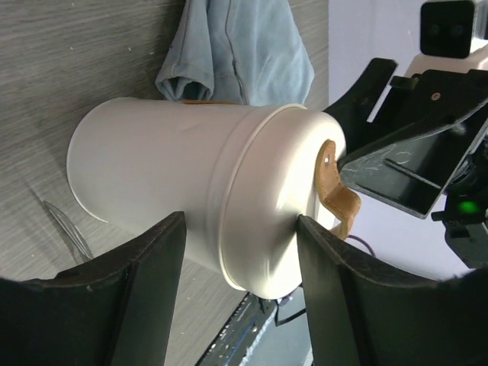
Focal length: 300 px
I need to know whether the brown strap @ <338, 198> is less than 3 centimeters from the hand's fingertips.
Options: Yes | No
No
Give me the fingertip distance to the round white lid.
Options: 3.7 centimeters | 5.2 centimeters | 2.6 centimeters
2.6 centimeters
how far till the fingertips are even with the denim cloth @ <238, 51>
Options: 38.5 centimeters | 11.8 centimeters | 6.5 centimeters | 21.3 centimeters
21.3 centimeters
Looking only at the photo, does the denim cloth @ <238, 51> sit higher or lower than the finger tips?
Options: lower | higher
higher
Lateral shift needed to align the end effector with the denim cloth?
Left: 0.5 centimeters
